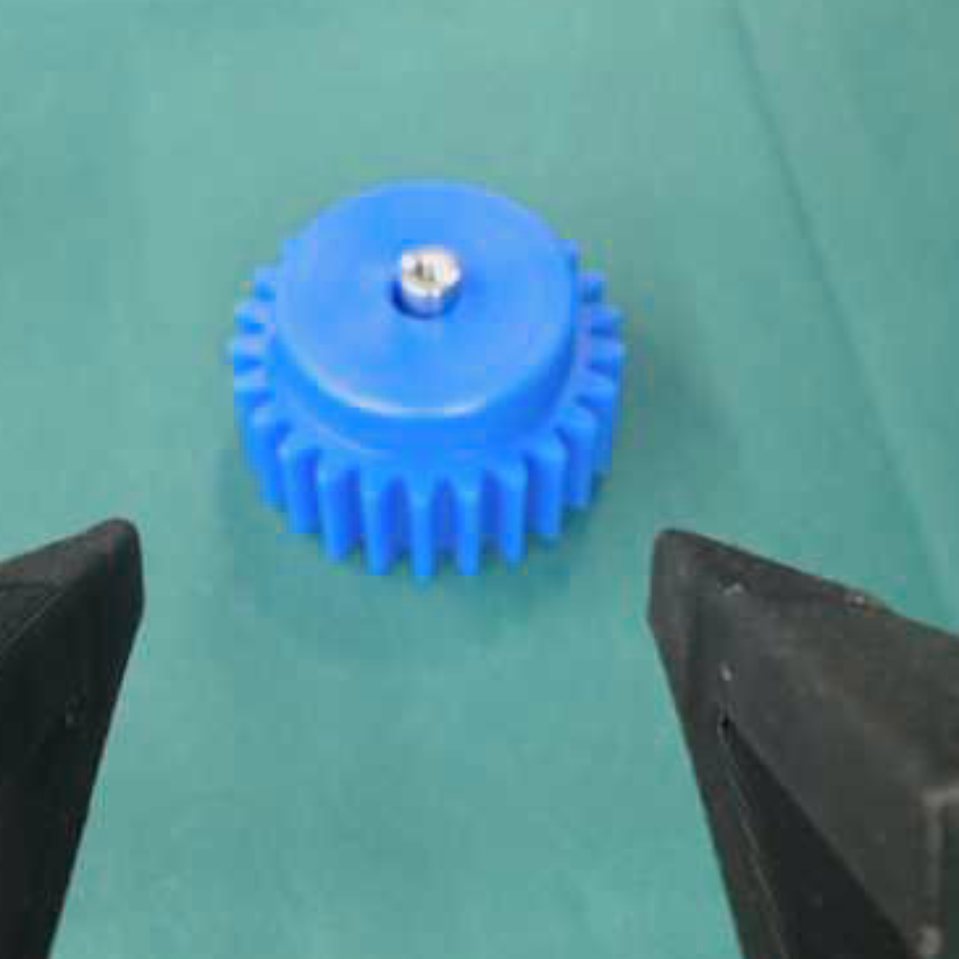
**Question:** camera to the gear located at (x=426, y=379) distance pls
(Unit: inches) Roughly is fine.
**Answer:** 13 inches

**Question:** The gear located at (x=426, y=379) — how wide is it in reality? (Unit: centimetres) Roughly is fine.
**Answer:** 8 centimetres

